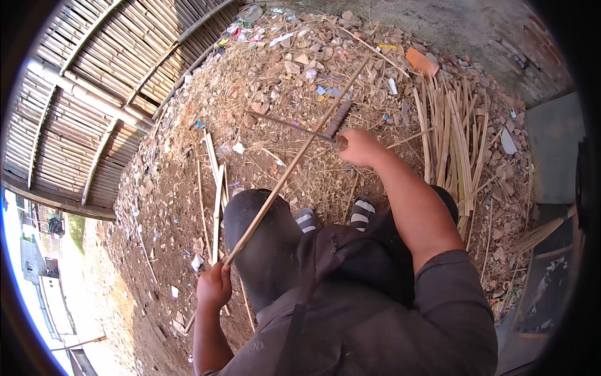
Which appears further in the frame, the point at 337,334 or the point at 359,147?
the point at 359,147

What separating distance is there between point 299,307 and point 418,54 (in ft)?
3.928

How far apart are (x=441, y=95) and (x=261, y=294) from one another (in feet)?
3.583

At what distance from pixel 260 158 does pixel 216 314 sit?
0.730m

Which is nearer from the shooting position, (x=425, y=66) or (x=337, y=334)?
(x=337, y=334)

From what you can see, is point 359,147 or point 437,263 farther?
point 359,147

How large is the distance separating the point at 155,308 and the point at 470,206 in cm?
196.6

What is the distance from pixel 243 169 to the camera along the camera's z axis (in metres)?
0.947

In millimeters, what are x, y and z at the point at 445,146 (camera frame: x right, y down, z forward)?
(621, -165, 625)

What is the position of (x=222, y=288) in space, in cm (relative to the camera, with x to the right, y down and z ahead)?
(-17.1, 23.4, 36.7)

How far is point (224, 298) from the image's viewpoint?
1.185 feet

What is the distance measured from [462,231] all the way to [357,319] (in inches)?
26.64

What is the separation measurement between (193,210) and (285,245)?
79.2 centimetres

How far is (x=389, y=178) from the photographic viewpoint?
0.346m

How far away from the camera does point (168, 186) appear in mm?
1096

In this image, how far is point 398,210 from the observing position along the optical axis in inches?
12.74

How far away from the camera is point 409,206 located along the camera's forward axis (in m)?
0.298

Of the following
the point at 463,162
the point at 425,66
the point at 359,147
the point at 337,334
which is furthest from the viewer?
the point at 425,66

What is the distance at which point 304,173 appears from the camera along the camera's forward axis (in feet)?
2.802

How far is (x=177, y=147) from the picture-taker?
3.574 ft

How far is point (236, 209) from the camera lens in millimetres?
445

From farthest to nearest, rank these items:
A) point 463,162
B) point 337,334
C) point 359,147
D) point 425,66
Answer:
point 425,66, point 463,162, point 359,147, point 337,334

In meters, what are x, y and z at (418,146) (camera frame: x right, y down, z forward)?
(0.557, -0.181, 0.755)
